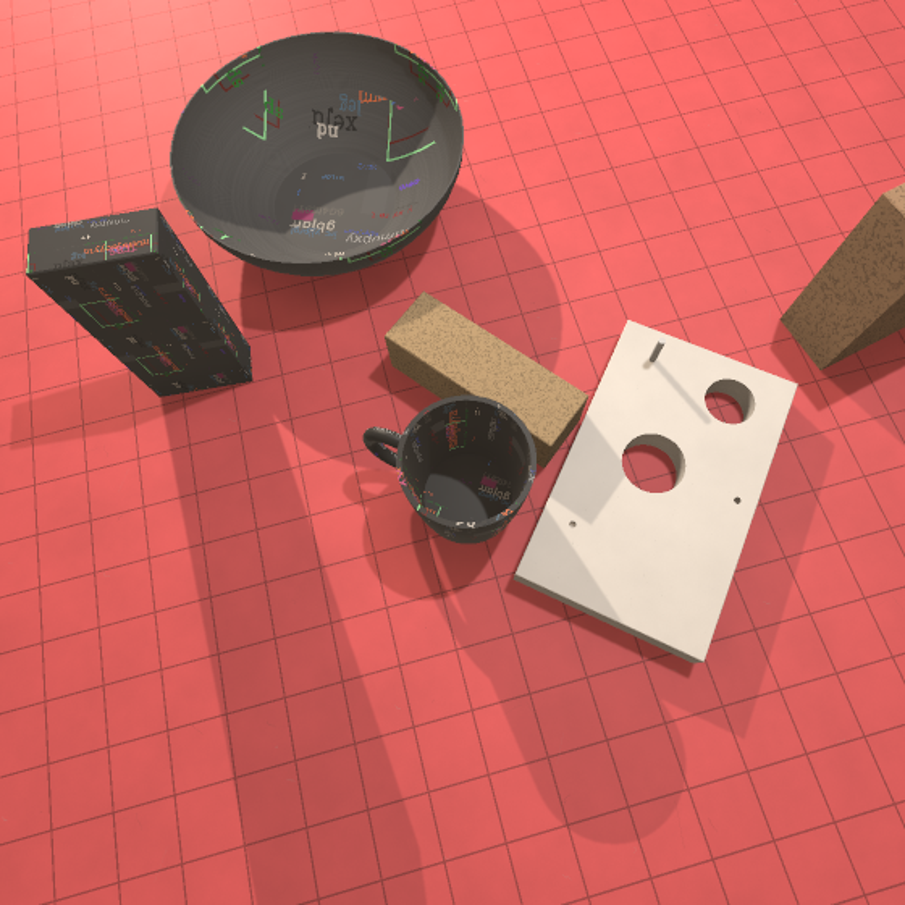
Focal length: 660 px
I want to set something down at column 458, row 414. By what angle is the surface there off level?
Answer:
~86°
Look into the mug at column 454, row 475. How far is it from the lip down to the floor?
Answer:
~81 millimeters
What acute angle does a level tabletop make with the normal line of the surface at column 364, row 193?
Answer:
~90°
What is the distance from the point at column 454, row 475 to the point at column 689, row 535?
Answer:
~168 millimeters
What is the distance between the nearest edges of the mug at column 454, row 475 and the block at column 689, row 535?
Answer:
~16 millimeters
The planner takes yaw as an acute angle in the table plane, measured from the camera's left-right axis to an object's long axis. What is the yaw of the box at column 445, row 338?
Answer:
~37°
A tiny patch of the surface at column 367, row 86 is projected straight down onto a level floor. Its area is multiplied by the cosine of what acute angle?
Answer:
~49°
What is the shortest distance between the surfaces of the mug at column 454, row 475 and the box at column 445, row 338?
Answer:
~9 millimeters
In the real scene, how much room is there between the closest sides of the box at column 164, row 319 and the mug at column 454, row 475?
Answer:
~120 millimeters
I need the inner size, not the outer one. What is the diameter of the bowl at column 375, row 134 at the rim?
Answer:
~225 millimeters
